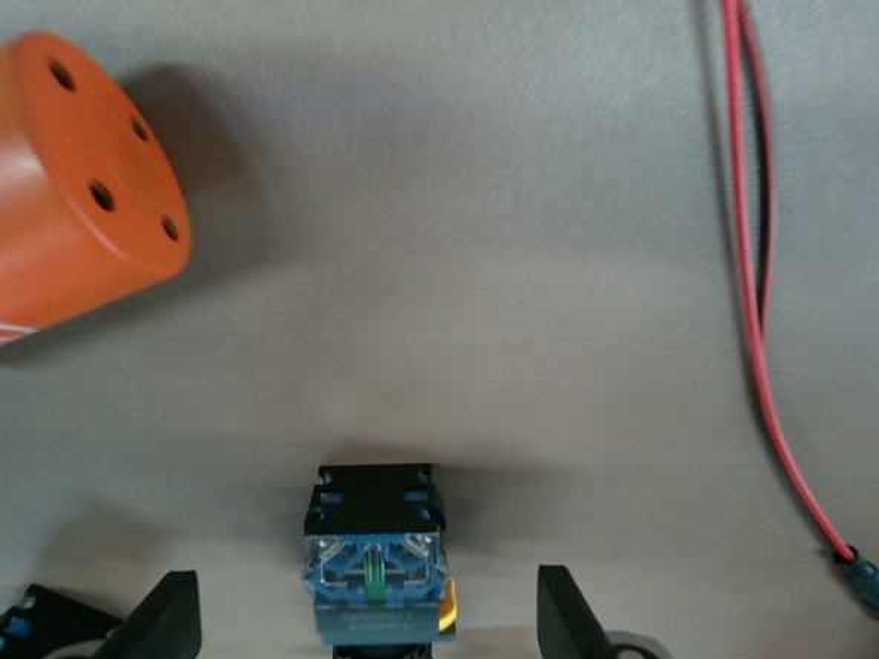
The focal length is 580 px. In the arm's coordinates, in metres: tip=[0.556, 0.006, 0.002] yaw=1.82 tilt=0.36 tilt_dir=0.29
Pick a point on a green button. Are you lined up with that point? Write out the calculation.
Green button: at (373, 585)
Where the gripper would land: (372, 580)
Offset right in the image ≈ 0.002 m
Offset up in the image ≈ 0.015 m
Image right, in the arm's axes = (cos(yaw), sin(yaw)) = (cos(1.82), sin(1.82)) = (-0.247, 0.969)
Image up, in the arm's axes = (-sin(yaw), cos(yaw)) = (-0.969, -0.247)
Move = offset right × image right + offset up × image up = 0.002 × (-0.247, 0.969) + 0.015 × (-0.969, -0.247) = (-0.015, -0.002) m
Target = tip + move = (0.556, 0.006) + (-0.015, -0.002) = (0.541, 0.004) m
Length of the move = √((-0.015)² + (-0.002)²) = 0.015 m
Lined up (within 0.02 m)? 0.015 < 0.02, so yes
